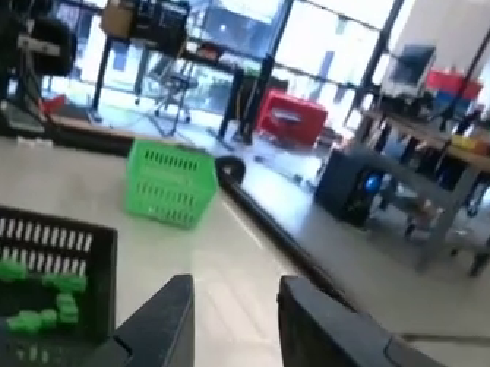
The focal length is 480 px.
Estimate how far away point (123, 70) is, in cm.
410.3
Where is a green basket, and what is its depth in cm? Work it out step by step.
Position in the image: (167, 189)
Opposite edges: (127, 175), (214, 194)
Size in pixels = sqrt((214 - 127)**2 + (194 - 175)**2) = 89 px
True size ~ 10.2 cm
Depth = focal length * true size / size in pixels = 480 * 10.2 / 89 = 55.0 cm
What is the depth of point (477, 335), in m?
2.567
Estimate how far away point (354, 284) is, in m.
2.685
